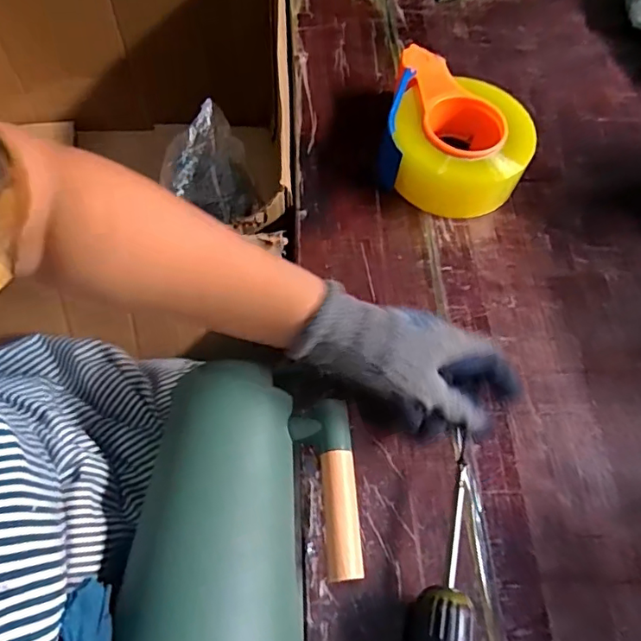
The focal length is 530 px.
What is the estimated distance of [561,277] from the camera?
505 millimetres

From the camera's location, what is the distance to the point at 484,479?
1.347 ft

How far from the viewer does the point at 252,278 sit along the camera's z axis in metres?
0.333

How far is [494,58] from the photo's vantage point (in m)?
0.651

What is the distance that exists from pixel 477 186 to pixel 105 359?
375 millimetres

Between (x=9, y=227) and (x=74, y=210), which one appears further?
(x=74, y=210)

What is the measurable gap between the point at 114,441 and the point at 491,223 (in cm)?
40.5

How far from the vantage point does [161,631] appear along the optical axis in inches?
12.19

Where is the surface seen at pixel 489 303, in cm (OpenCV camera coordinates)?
(15.3, -1.5, 48.4)

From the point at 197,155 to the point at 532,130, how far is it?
360 millimetres

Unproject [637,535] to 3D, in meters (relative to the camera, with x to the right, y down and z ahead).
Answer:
(0.238, 0.161, 0.400)

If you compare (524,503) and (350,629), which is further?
(524,503)

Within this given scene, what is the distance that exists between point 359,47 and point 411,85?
0.504 feet

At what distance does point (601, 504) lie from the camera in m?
0.408

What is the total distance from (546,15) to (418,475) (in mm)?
633

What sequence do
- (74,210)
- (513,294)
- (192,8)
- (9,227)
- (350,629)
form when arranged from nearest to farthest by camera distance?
(9,227) → (74,210) → (350,629) → (513,294) → (192,8)

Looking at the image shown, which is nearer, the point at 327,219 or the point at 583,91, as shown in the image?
the point at 327,219

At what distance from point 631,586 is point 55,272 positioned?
0.450 meters

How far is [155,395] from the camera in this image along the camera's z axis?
0.472 metres

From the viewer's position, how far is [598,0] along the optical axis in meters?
0.724

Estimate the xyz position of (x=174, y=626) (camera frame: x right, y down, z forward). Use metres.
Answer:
(-0.084, 0.178, 0.309)

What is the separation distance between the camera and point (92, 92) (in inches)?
36.29

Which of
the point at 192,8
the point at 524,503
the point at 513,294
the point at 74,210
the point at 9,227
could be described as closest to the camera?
the point at 9,227
